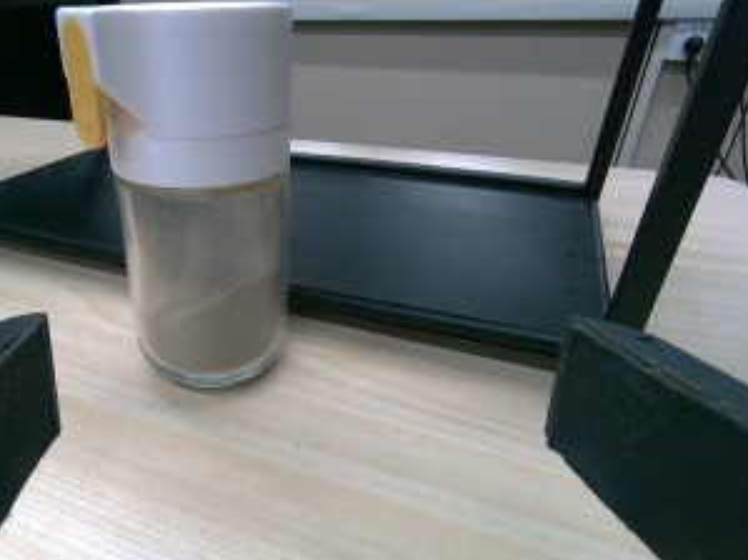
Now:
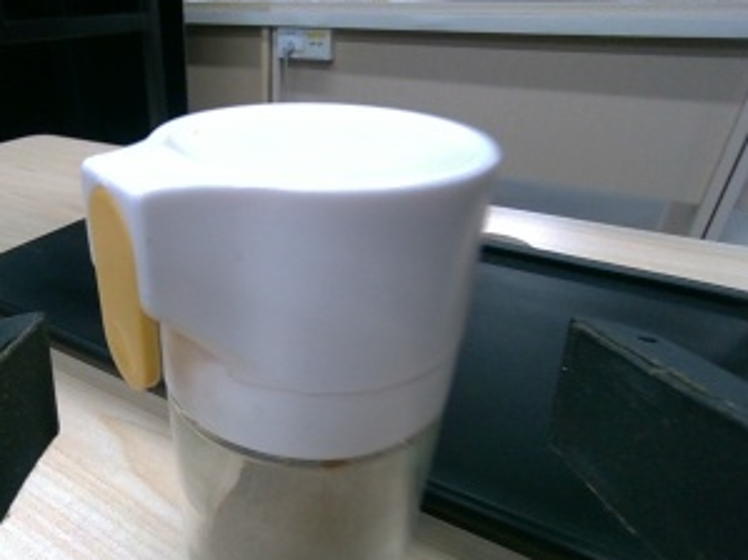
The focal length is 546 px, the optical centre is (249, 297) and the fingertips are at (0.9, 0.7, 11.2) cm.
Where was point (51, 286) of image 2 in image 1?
[17, 209]
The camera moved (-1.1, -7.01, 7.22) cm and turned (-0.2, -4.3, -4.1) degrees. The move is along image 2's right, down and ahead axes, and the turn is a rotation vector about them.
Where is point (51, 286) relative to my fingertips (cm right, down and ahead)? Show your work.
In image 1: (17, 209)
Lens distortion: small
Corrected for the turn = (17, 209) rotated by (0.2, 4.3, 4.1) degrees = (70, 195)
Disparity in y = 195 - 286 = -91 px
Pixels from centre = 195 - 297 = -102 px
Depth = (focal length · move down - pixels from centre · move ahead) / disparity = (546 · (-7.01) - (-102) · 7.22) / (-91) = (-3827.46 - (-736.44)) / (-91) = -3091.02 / (-91) = 34.0 cm
Right of the camera = (x - centre x) · depth / focal length = (51 - 249) · 34.0 / 546 = -12.3 cm
Down from the camera = (y - centre y) · depth / focal length = (286 - 297) · 34.0 / 546 = -0.7 cm
Offset = (right, down, depth) - fingertips = (-12.3, -0.7, 34.0) - (0.9, 0.7, 11.2) = (-13.2, -1.4, 22.8) cm
Between the fingers? no
